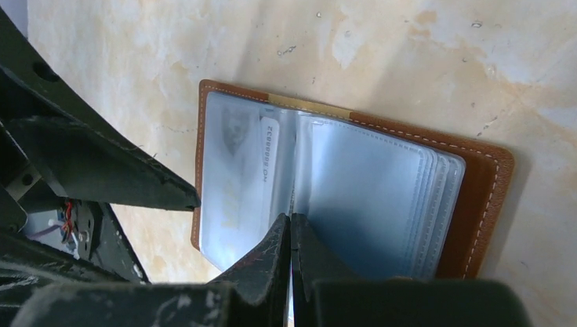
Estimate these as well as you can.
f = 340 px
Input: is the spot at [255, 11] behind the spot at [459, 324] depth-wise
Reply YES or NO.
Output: YES
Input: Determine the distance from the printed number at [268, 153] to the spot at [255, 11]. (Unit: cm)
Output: Roughly 7.0 cm.
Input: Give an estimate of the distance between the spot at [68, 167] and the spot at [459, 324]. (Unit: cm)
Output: Estimated: 17.2 cm.
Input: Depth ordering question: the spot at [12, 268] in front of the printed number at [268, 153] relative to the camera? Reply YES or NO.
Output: YES
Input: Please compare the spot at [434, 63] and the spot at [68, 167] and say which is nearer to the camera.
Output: Looks like the spot at [434, 63].
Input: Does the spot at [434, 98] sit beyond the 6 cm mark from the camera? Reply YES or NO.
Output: YES
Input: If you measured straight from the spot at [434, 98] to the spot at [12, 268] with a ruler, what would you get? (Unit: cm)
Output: About 14.3 cm.
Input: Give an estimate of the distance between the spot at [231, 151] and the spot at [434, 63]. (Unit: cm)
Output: I'd say 10.1 cm.
